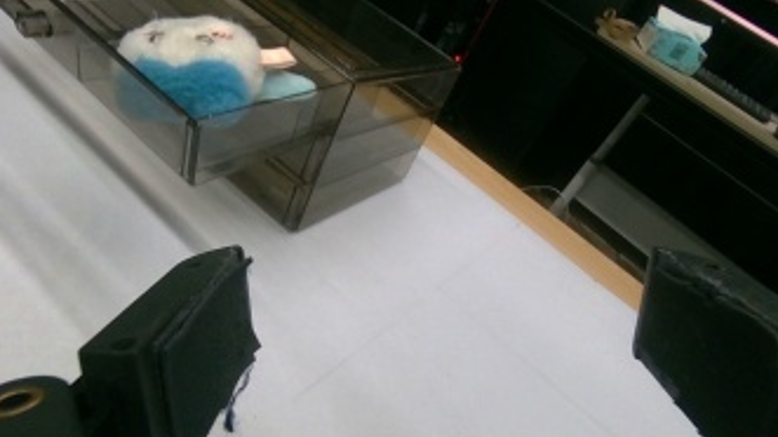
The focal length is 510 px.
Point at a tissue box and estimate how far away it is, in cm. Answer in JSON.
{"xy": [673, 48], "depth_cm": 114.6}
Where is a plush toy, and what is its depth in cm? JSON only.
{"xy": [198, 55], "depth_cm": 21.7}
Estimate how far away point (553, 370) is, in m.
0.33
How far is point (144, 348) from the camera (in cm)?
6.4
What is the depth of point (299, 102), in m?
0.24
